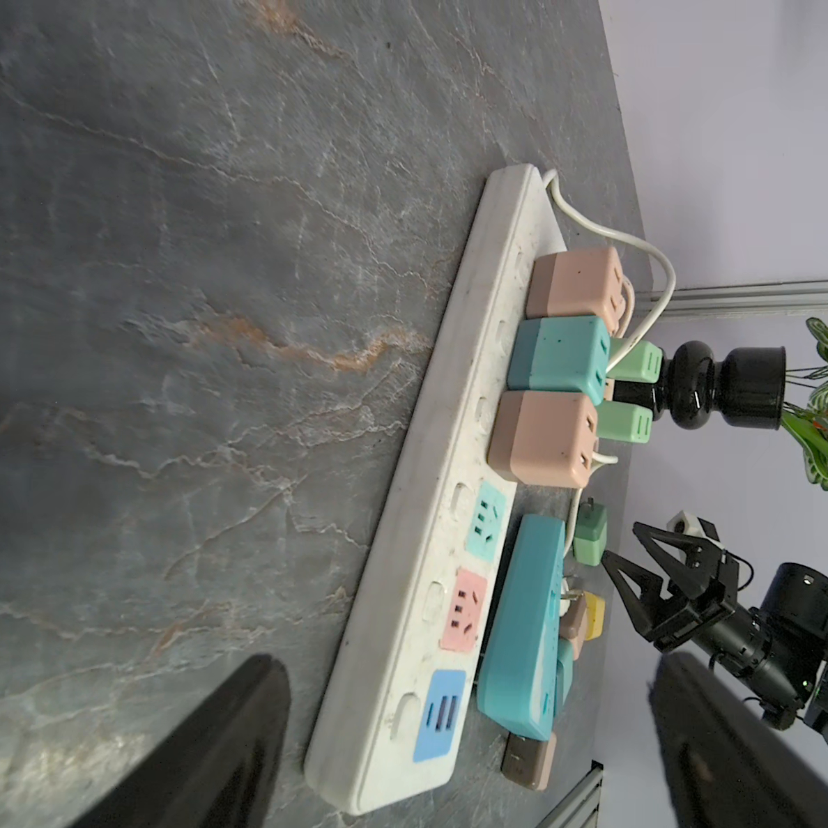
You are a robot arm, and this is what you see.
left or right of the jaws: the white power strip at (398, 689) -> I'd say left.
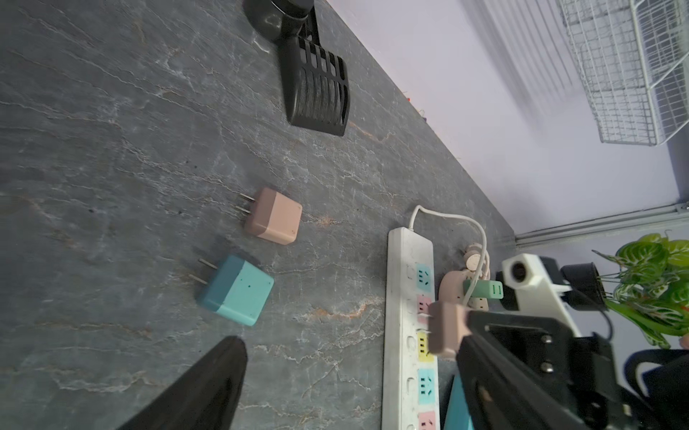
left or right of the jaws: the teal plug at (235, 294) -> I'd say left.
